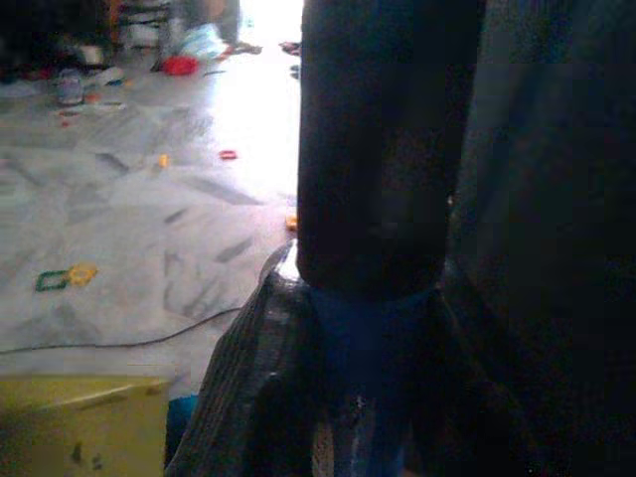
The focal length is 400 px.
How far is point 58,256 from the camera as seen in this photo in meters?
0.898

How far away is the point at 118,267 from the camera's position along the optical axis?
894 millimetres

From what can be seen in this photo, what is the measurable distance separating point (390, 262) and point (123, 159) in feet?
4.374

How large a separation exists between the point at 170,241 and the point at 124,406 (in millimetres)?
619

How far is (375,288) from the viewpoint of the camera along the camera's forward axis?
0.062 meters

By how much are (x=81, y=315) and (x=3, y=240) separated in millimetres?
307

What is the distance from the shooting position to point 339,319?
0.065m

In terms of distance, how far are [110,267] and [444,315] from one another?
3.156 ft

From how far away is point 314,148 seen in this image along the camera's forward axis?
0.060 m

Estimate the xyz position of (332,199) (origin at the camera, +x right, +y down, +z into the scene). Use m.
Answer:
(0.002, -0.005, 0.060)

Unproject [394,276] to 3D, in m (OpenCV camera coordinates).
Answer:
(0.011, 0.006, 0.062)

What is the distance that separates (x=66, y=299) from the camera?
823 mm

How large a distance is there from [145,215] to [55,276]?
9.97 inches

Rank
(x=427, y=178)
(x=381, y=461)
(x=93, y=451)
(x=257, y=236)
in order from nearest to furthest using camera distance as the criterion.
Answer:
(x=427, y=178) → (x=381, y=461) → (x=93, y=451) → (x=257, y=236)

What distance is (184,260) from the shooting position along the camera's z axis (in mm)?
927

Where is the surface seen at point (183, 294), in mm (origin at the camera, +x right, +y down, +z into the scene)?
(-292, 129, 860)

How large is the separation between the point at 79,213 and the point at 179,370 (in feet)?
1.759

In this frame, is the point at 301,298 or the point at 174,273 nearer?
the point at 301,298

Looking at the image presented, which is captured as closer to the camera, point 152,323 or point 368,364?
point 368,364

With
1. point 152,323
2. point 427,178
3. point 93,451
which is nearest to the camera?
point 427,178

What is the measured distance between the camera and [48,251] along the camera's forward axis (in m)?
0.904

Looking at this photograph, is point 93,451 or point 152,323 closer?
point 93,451

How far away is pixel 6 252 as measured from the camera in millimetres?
889
